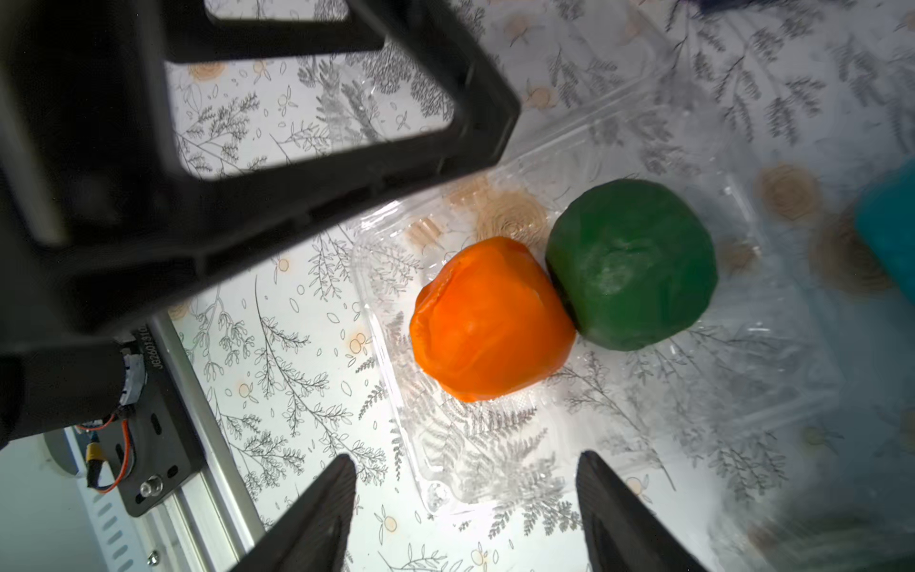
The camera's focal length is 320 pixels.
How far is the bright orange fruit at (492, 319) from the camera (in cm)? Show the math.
True span ≈ 6.4 cm
Edge pixels: (416, 360), (553, 288)
Span in the image = √((553 - 416)² + (360 - 288)²) = 155 px
Depth = focal length · true span / span in the image = 320 · 6.4 / 155 = 13.2 cm
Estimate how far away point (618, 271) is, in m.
0.121
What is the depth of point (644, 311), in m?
0.122
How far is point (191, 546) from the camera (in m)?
0.231
